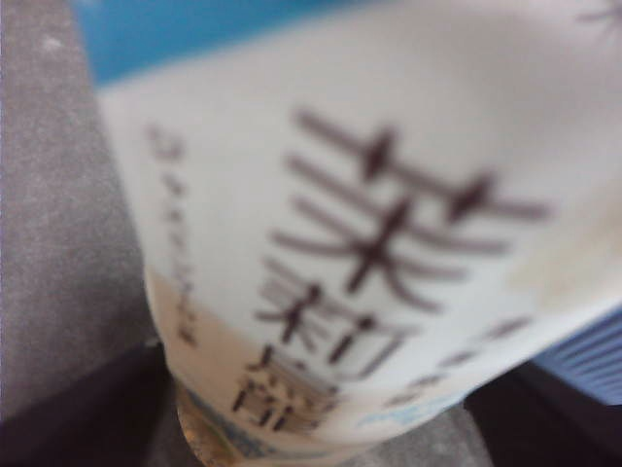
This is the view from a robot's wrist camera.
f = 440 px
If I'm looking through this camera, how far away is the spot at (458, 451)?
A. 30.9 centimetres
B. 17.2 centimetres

B

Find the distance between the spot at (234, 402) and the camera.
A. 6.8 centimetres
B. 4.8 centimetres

A

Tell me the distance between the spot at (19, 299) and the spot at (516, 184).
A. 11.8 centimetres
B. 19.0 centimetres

B

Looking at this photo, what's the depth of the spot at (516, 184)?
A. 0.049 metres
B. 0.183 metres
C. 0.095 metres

A

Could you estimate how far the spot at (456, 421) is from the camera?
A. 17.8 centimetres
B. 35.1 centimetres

A

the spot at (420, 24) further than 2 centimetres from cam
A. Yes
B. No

A

